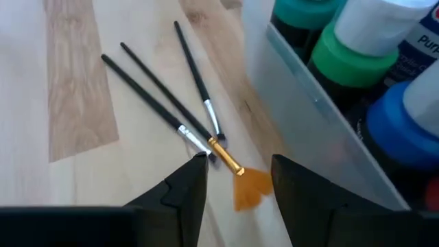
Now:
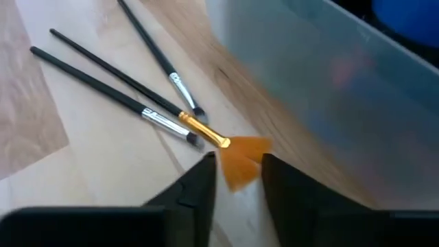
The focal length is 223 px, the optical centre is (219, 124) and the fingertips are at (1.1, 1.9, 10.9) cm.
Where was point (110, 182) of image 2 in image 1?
[146, 178]
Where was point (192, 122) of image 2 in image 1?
[217, 147]
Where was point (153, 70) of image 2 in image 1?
[192, 93]
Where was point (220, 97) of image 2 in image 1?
[241, 128]
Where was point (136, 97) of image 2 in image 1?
[175, 113]
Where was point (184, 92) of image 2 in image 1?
[213, 118]
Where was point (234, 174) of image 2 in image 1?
[241, 197]
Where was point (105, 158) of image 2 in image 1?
[144, 158]
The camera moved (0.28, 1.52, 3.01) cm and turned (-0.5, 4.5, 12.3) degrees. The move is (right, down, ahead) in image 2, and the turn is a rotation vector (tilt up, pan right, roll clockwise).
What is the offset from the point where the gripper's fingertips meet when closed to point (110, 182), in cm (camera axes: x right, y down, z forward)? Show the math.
In image 1: (146, 178)
Lens distortion: small
Without the rotation = (146, 178) rotated by (0.5, -4.5, -12.3) degrees = (140, 194)
Parallax in x = 140 − 110 = 30 px
Pixels from centre = 140 − 219 = -79 px
Depth = (focal length × move right − pixels from centre × move ahead) ÷ parallax = (223 × 0.28 − (-79) × 3.01) ÷ 30 = (62.44 − (-237.79)) ÷ 30 = 300.23 ÷ 30 = 10.0 cm
Right of the camera = (x − centre x) × depth ÷ focal length = (110 − 219) × 10.0 ÷ 223 = -4.9 cm
Down from the camera = (y − centre y) × depth ÷ focal length = (182 − 124) × 10.0 ÷ 223 = 2.6 cm
From the fingertips = (right, down, depth) − fingertips = (-4.9, 2.6, 10.0) − (1.1, 1.9, 10.9) = (-6.0, 0.7, -0.9) cm
Between the fingers? no
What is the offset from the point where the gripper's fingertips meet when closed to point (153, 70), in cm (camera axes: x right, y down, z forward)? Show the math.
In image 1: (192, 93)
Lens distortion: small
Without the rotation = (192, 93) rotated by (0.5, -4.5, -12.3) degrees = (168, 99)
Parallax in y = 99 − 70 = 29 px
Pixels from centre = 99 − 124 = -25 px
Depth = (focal length × move down − pixels from centre × move ahead) ÷ parallax = (223 × 1.52 − (-25) × 3.01) ÷ 29 = (338.96 − (-75.25)) ÷ 29 = 414.21 ÷ 29 = 14.3 cm
Right of the camera = (x − centre x) × depth ÷ focal length = (153 − 219) × 14.3 ÷ 223 = -4.2 cm
Down from the camera = (y − centre y) × depth ÷ focal length = (70 − 124) × 14.3 ÷ 223 = -3.5 cm
From the fingertips = (right, down, depth) − fingertips = (-4.2, -3.5, 14.3) − (1.1, 1.9, 10.9) = (-5.3, -5.4, 3.4) cm
Between the fingers? no
